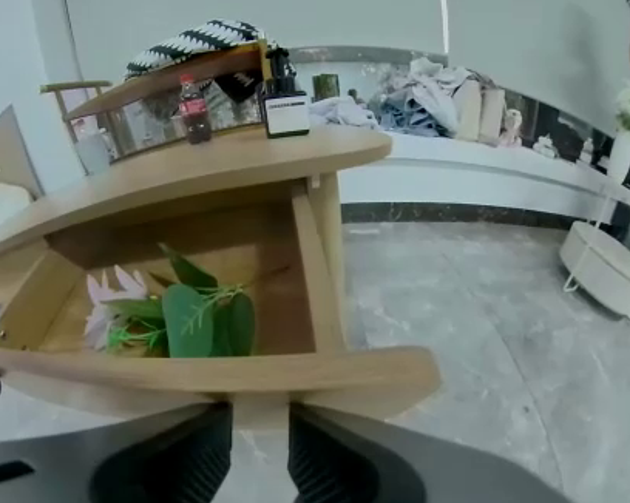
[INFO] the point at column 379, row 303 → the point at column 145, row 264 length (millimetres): 607
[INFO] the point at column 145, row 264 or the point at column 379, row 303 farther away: point at column 379, row 303
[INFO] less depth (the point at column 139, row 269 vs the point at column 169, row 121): point at column 139, row 269
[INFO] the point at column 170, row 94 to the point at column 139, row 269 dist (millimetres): 856
